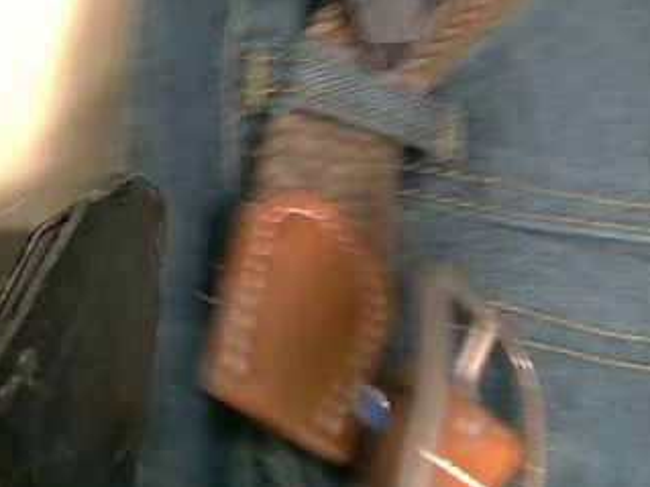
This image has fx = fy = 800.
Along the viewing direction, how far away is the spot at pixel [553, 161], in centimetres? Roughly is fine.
18 centimetres

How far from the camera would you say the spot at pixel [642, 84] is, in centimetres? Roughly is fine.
20 centimetres

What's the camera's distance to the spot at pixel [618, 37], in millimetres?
197 millimetres

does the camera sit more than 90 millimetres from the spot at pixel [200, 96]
Yes

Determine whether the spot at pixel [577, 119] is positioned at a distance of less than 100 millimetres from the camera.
No

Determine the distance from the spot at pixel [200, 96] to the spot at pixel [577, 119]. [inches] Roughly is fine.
4 inches

